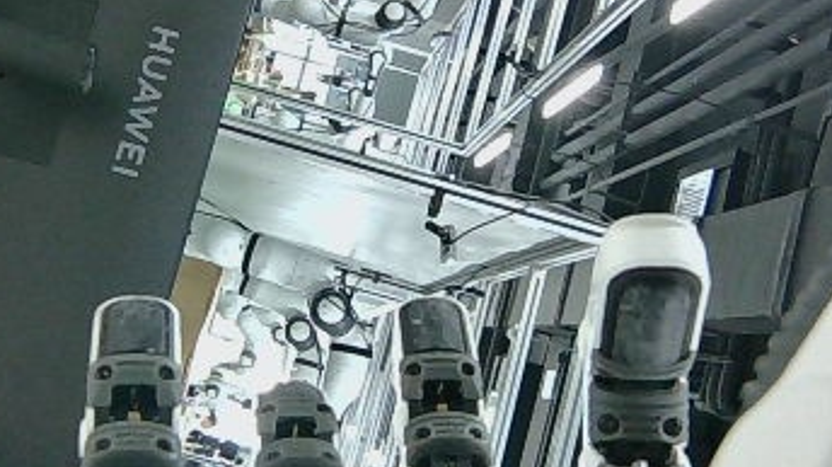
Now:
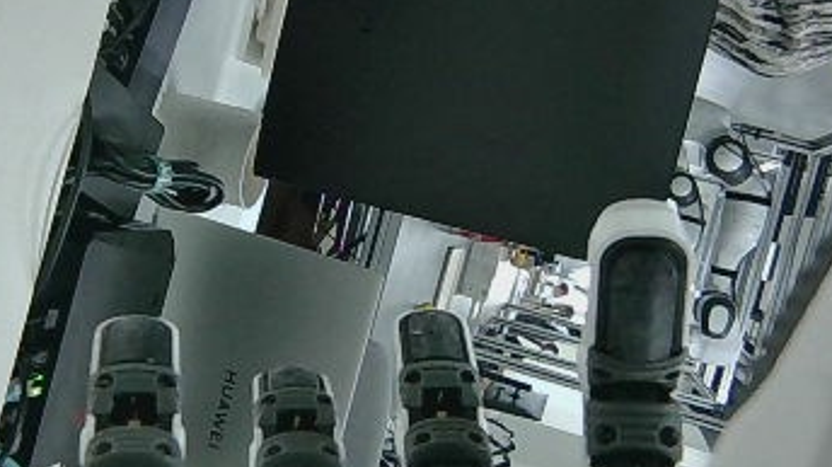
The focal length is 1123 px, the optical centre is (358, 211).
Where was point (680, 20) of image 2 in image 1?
[150, 235]
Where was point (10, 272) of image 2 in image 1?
out of view
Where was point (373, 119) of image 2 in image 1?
out of view
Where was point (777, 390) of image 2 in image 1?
on the gripper
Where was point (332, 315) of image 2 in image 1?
out of view
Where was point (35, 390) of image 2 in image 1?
out of view
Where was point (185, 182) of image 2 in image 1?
out of view
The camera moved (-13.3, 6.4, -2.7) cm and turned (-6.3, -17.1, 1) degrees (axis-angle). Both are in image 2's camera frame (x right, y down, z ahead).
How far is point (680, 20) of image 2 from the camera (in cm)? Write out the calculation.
Same point in image 1: (150, 235)
Lens distortion: small
Without the rotation = (150, 235) rotated by (6.3, 17.1, -1) degrees = (488, 111)
Shift in x = 488 − 680 = -192 px
Pixels from centre = 488 − 358 = 130 px
Depth = (focal length × move right − pixels from centre × move ahead) ÷ shift = (1123 × (-13.3) − 130 × (-2.7)) ÷ (-192) = (-14935.9 − (-351)) ÷ (-192) = -14584.9 ÷ (-192) = 76.0 cm
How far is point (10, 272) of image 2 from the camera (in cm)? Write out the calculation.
Same point in image 1: out of view, so can't triangulate
Depth by eye ≈ 62.6 cm
